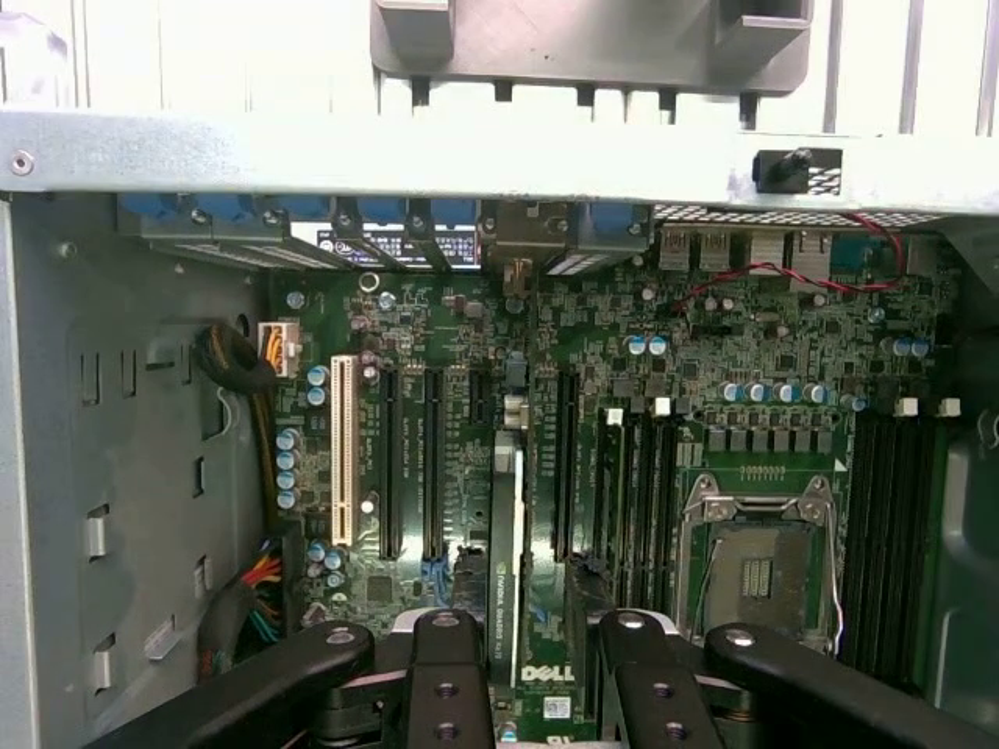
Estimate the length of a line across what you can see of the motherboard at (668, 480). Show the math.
Physical size ≈ 30.5 cm
Endpoints: (301, 521), (938, 451)
Apparent size = √((938 - 301)² + (521 - 451)²) = 641 px
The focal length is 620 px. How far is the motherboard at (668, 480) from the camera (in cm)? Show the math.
Distance = focal length × physical size / apparent size = 620 × 30.5 / 641 = 29.5 cm
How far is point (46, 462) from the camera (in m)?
0.148
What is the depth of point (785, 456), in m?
0.293
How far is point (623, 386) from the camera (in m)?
0.283
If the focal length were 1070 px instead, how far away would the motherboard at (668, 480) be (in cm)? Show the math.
Distance = focal length × physical size / apparent size = 1070 × 30.5 / 641 = 50.9 cm
